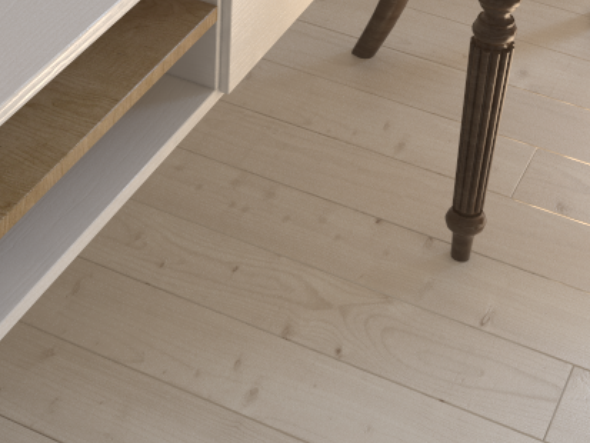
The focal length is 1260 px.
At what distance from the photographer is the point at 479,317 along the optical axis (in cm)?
137

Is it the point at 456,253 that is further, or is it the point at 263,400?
the point at 456,253

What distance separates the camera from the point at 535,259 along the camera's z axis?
1441mm

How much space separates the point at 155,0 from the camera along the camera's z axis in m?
1.16

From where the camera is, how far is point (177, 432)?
1225 mm

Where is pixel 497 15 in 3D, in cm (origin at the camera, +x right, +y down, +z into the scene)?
(20, -20, 123)

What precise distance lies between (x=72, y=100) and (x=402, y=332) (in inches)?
18.9

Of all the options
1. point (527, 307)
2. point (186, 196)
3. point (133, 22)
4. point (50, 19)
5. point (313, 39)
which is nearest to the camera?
point (50, 19)

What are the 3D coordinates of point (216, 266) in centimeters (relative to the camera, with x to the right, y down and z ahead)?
(-9, 5, 140)

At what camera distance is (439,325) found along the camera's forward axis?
1.35 meters

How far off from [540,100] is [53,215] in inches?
32.1

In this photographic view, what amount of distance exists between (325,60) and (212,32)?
55 centimetres

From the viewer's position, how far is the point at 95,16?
96 centimetres

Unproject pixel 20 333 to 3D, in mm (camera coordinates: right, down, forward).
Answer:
(-284, 116, 1306)

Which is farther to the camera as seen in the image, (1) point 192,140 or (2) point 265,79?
(2) point 265,79

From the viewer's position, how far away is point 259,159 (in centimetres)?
154

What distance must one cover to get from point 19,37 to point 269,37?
40cm

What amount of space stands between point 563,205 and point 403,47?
36 cm

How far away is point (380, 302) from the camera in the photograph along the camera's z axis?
1374 millimetres

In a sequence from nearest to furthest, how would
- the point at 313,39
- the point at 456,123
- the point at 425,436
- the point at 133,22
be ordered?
the point at 133,22 < the point at 425,436 < the point at 456,123 < the point at 313,39

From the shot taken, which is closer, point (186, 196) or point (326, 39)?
point (186, 196)

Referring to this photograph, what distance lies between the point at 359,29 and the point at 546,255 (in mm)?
489

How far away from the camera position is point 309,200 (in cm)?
149
